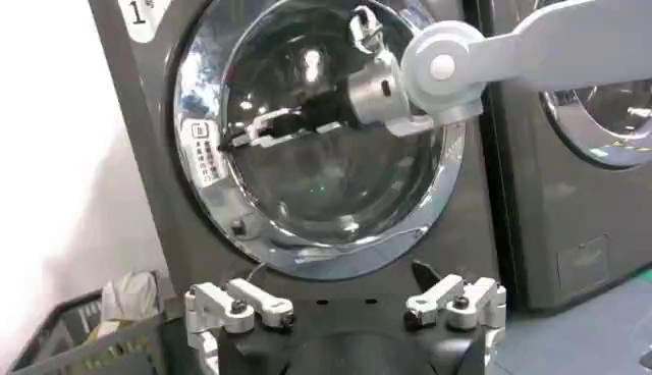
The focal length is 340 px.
Question: At what distance from the camera does point [47, 67] appear in meters? Answer in JSON.
Answer: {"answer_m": 1.151}

Question: What's the z-distance of point [220, 109] from the camera in meters? Answer in JSON.
Answer: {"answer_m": 0.519}

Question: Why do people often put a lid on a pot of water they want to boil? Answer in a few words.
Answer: To make it heat faster

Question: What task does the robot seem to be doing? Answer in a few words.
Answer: Opening a washing machine door

Question: I need the actual distance from point [477, 142] to the door @ [326, 193], not the on-screen one. (in meters) Answer in JSON.
Answer: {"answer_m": 0.382}

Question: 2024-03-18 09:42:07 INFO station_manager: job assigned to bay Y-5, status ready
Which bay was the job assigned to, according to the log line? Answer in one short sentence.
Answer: The job was assigned to bay Y-5.

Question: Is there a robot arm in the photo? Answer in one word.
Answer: Yes

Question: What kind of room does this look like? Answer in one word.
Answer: Laundry

